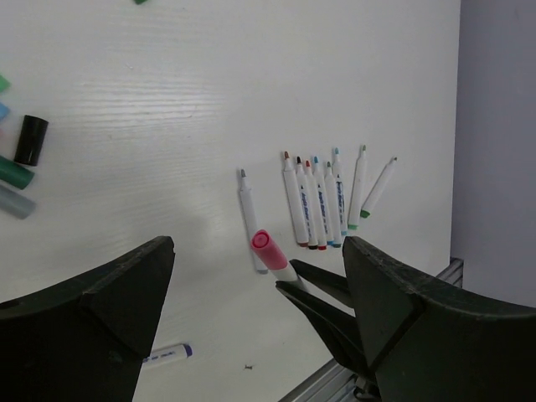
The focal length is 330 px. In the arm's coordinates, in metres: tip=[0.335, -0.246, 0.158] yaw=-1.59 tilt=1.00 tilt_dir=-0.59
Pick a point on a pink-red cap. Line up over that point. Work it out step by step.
Pink-red cap: pixel (265, 247)
Spot straight below the gripper: (145, 212)
Error right in the image ~ 0.015 m
Error up in the image ~ -0.008 m
Image right, in the arm's axes = (cos(yaw), sin(yaw)) = (cos(-1.59), sin(-1.59)) = (-0.019, -1.000)
Image up, in the arm's axes = (-sin(yaw), cos(yaw)) = (1.000, -0.019)
Move = error right * image right + error up * image up = 0.015 * (-0.019, -1.000) + (-0.008) * (1.000, -0.019) = (-0.008, -0.015) m
Target = tip + move = (0.335, -0.246) + (-0.008, -0.015) = (0.327, -0.261) m
Distance to move = sqrt((-0.008)**2 + (-0.015)**2) = 0.017 m
Lined up before the move (within 0.02 m)? 0.017 < 0.02, so yes
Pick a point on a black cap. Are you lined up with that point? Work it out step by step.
Black cap: pixel (34, 126)
Spot straight below the gripper: (145, 212)
Error right in the image ~ -0.070 m
Error up in the image ~ 0.061 m
Image right, in the arm's axes = (cos(yaw), sin(yaw)) = (cos(-1.59), sin(-1.59)) = (-0.019, -1.000)
Image up, in the arm's axes = (-sin(yaw), cos(yaw)) = (1.000, -0.019)
Move = error right * image right + error up * image up = -0.070 * (-0.019, -1.000) + 0.061 * (1.000, -0.019) = (0.062, 0.069) m
Target = tip + move = (0.335, -0.246) + (0.062, 0.069) = (0.397, -0.177) m
Distance to move = sqrt(0.062**2 + 0.069**2) = 0.093 m
Lined up (within 0.02 m)? 0.093 >= 0.02, so no
